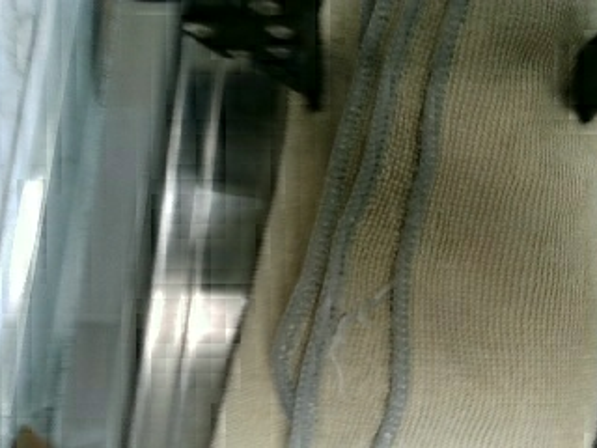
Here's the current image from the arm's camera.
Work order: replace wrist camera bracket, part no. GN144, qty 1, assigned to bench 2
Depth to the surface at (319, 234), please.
15cm.
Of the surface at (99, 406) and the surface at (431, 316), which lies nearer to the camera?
The surface at (431, 316).
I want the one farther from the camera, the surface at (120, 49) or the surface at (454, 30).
The surface at (120, 49).
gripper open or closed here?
It looks open, with black parts showing apart at the top and right edges.
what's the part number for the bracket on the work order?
The bracket's part number is GN144.
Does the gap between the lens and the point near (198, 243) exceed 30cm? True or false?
False.
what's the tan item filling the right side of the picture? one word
Towel
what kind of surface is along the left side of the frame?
It's a shiny, reflective surface with silvery and dark areas, blurred in the shot.
